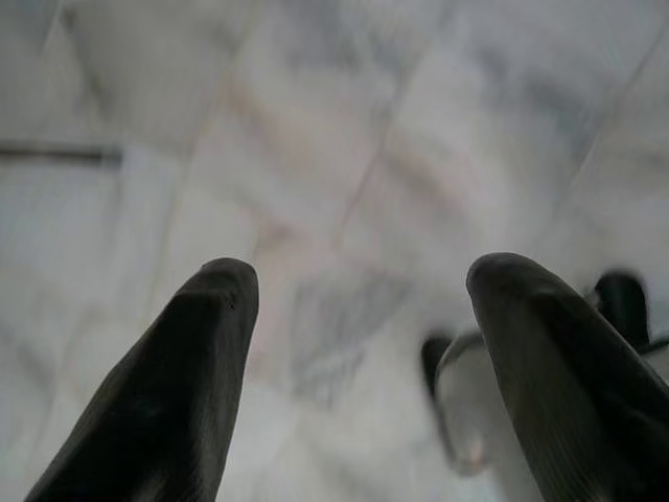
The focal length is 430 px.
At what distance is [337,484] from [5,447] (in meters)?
0.638

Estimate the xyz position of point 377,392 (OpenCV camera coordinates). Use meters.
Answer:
(0.061, 0.219, 0.638)

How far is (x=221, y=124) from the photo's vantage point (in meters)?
0.689

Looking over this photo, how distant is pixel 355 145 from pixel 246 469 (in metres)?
0.538

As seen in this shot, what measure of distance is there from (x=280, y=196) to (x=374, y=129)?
17.7 centimetres

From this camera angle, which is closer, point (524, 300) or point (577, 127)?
point (524, 300)

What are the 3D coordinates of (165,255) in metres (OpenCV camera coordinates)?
(-0.285, 0.012, 0.699)

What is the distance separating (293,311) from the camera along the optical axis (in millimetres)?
657

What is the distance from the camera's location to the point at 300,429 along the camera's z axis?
0.655 meters

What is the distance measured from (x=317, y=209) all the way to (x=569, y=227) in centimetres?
36.9

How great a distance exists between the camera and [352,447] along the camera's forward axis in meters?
0.643

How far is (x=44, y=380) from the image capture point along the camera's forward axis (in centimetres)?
78.6

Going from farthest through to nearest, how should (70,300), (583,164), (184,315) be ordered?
(70,300) → (583,164) → (184,315)

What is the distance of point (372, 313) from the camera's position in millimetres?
640

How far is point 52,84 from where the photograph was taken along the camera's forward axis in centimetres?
84.2

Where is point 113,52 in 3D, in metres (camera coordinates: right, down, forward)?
(-0.438, -0.383, 0.820)

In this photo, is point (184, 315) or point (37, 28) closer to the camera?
point (184, 315)

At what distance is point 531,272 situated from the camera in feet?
0.275

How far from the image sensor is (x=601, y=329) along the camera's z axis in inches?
2.58

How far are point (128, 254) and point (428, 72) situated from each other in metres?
0.582

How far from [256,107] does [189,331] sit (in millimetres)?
661

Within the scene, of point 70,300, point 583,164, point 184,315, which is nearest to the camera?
point 184,315

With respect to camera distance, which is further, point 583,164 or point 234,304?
point 583,164
